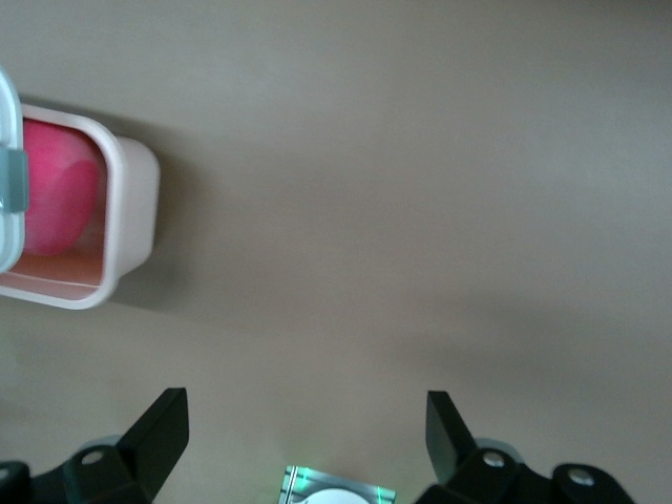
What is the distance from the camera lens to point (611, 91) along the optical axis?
53.3 centimetres

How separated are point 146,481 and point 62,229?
50.7 centimetres

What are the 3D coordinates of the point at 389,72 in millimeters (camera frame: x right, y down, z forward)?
(69, -246, 551)

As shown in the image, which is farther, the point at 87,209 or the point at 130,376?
the point at 130,376

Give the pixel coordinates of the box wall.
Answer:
(131,210)

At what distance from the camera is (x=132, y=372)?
2.225 ft

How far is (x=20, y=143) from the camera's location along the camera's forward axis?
1.337 ft

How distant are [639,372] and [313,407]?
1.658 feet

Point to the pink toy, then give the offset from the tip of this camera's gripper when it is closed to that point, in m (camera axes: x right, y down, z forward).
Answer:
(58, 194), offset (-0.331, -0.131, 0.327)

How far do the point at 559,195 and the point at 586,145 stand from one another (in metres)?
0.075

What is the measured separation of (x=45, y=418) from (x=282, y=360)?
449mm

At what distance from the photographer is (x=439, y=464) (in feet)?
0.420

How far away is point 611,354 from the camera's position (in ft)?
1.988

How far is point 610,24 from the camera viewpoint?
1.698 feet

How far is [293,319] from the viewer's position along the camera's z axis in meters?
0.636

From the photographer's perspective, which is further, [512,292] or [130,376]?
[130,376]

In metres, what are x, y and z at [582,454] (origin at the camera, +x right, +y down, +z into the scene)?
(0.389, 0.321, 0.643)

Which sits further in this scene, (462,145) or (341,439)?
(341,439)

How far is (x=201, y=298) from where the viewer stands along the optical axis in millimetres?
641
